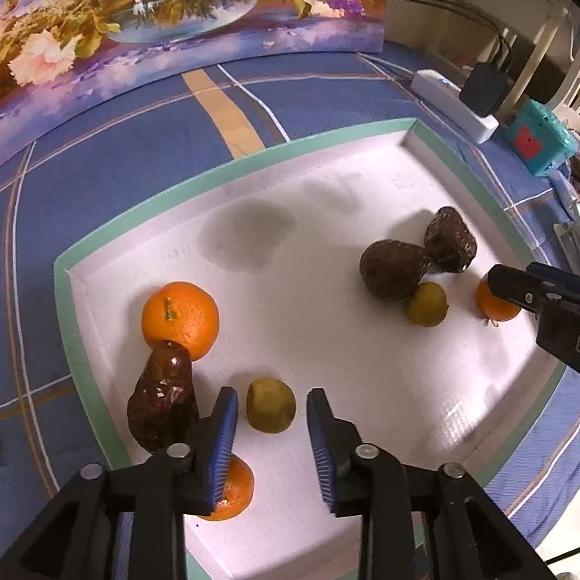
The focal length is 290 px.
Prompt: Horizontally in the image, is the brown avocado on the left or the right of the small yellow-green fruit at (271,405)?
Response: left

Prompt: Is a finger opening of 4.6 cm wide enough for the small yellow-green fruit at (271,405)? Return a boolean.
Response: True

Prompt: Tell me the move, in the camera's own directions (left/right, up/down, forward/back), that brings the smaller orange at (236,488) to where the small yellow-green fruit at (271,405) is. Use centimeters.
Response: 1.5 to the right, 3.4 up and 1.5 forward

